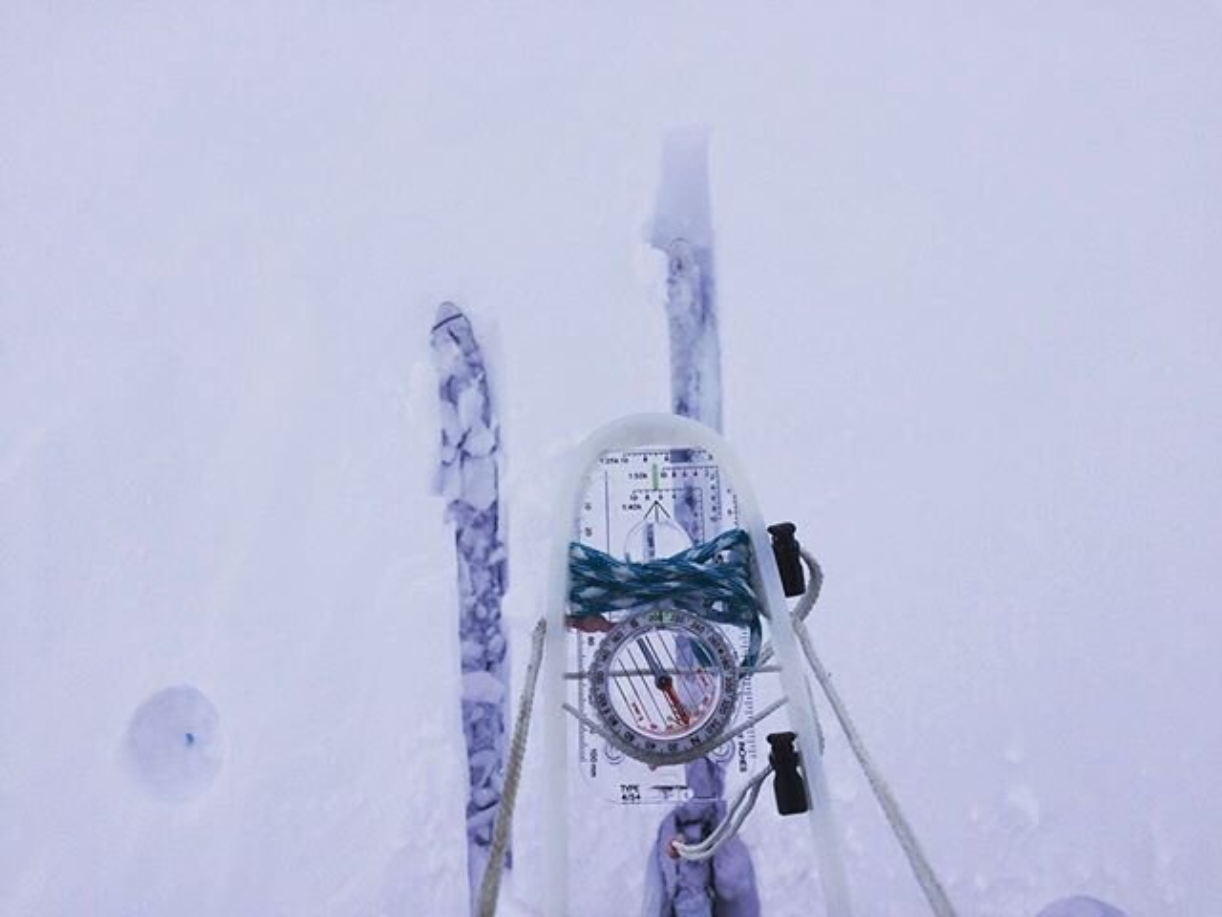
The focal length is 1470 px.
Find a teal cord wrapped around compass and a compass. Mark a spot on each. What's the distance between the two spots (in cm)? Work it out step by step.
Teal cord wrapped around compass: at (674, 583), depth ≈ 50.8 cm
Compass: at (665, 684), depth ≈ 51.1 cm
Offset in the image plane ≈ 3.5 cm
Depth offset = 51.1 - 50.8 = 0.3 cm
Straight-line distance = √(offset in the image plane² + depth offset²) = √(3.5² + 0.3²) = 3.5 cm
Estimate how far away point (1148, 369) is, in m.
0.62
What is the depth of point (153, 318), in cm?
63.9
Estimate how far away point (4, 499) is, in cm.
62.4
